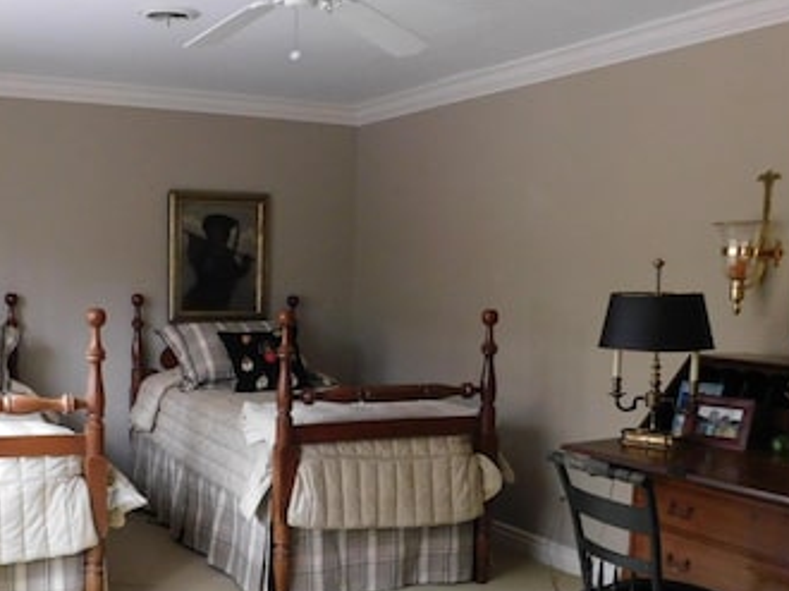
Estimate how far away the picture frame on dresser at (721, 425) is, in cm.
348.0
